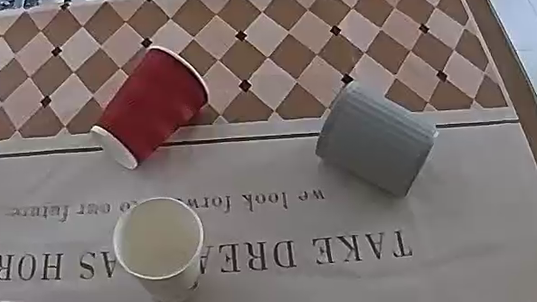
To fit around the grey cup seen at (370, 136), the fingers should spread 10.3 centimeters.
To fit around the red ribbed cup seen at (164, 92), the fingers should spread 7.3 centimeters.
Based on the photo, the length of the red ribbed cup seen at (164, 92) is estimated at 12.4 centimeters.
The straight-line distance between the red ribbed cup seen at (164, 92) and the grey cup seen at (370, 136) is 21.3 centimeters.
